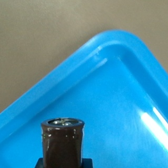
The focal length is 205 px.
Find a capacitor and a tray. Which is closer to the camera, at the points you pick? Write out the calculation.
Capacitor: at (62, 167), depth ≈ 13.0 cm
Tray: at (160, 145), depth ≈ 23.4 cm
Depths: 13.0 < 23.4
Closer: capacitor
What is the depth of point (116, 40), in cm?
20.1
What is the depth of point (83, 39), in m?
0.236
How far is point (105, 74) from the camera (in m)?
0.235
